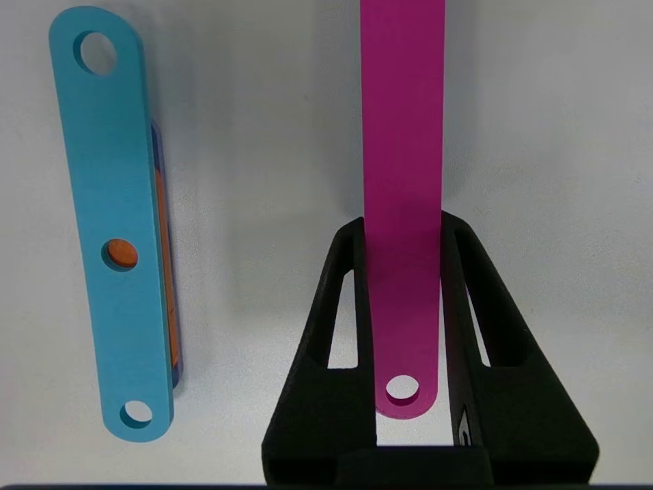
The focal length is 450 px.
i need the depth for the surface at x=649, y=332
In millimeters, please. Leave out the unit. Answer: 140
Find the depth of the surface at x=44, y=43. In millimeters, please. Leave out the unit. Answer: 120
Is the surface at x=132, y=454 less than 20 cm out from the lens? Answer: Yes.
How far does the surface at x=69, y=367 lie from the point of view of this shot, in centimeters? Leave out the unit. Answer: 14.7
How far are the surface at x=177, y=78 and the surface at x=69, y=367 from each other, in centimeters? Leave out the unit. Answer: 9.6
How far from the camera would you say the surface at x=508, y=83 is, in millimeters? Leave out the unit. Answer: 120
